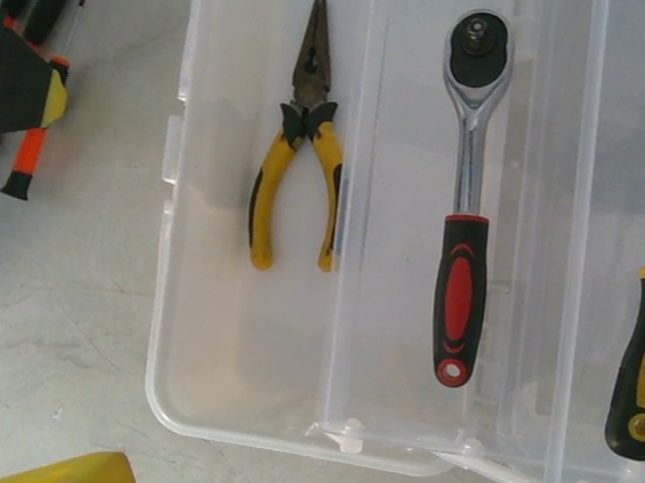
I need the image direction: is the red-and-black-handled ratchet at pixel (480, 46) up or down from the black-and-yellow-handled file at pixel (634, 427) in this shot?
[1] up
[2] down
Answer: 1
What horizontal direction, left or right, takes the black-and-yellow-handled file at pixel (634, 427) to the orange-and-black screwdriver at pixel (19, 183) in this picture?
[1] right
[2] left
Answer: 2
Using the orange-and-black screwdriver at pixel (19, 183) as the anchor, which vertical direction in the image is the black-and-yellow-handled file at pixel (634, 427)? Pick up or down.
[1] up
[2] down
Answer: 2
